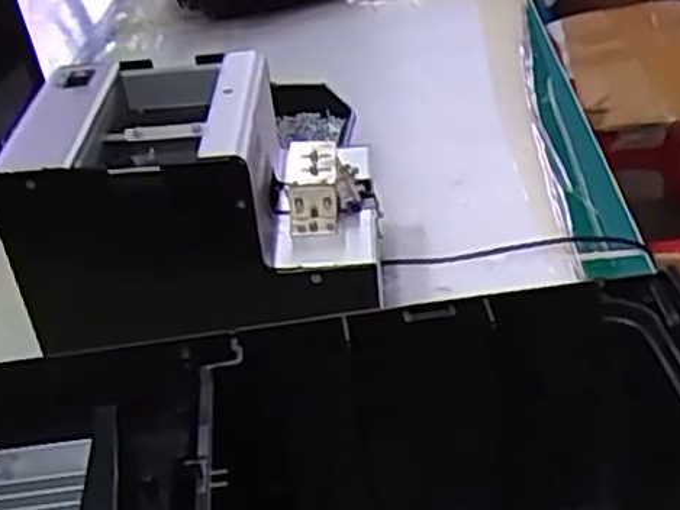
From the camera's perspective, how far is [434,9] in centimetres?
92.5

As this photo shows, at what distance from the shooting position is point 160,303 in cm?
45.4

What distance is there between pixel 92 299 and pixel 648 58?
124.6 cm

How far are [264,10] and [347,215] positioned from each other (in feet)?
1.730

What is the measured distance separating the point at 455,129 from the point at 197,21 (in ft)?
1.079

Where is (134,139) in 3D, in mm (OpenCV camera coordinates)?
(-107, -60, 472)

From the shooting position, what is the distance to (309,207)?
480 millimetres

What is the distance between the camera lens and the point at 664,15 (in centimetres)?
156.7

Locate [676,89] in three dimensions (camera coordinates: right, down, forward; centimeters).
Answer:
(51.9, -25.6, 141.3)

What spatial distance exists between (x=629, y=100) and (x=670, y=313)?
1.197 m

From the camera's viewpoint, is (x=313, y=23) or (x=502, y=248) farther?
(x=313, y=23)

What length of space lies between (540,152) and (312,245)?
259 mm

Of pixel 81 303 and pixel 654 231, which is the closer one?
pixel 81 303

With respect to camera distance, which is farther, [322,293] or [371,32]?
[371,32]

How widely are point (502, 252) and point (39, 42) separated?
0.758 metres

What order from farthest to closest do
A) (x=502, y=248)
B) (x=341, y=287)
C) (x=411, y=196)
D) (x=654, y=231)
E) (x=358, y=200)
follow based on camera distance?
(x=654, y=231)
(x=411, y=196)
(x=502, y=248)
(x=358, y=200)
(x=341, y=287)

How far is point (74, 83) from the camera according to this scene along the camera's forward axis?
497mm

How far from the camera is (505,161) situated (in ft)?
2.176

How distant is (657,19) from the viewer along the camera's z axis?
61.26 inches

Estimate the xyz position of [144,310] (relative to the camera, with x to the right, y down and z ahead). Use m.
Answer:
(-0.098, 0.028, 0.456)

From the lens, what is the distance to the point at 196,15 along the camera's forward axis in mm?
957

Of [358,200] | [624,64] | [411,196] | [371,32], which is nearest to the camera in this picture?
[358,200]

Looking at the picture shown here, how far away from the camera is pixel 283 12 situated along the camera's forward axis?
3.133 feet
